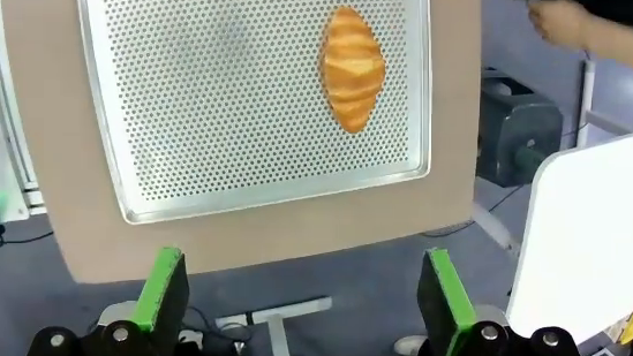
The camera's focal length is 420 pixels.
Input: When grasped by the same hand, would the golden croissant stick out less far from the fingers than the perforated tray @ (203, 43)?
Output: Yes.
Input: If a short strip of tape had to go all the way around its width, which is it more likely to reach around, the perforated tray @ (203, 43) or the golden croissant?
Output: The golden croissant.
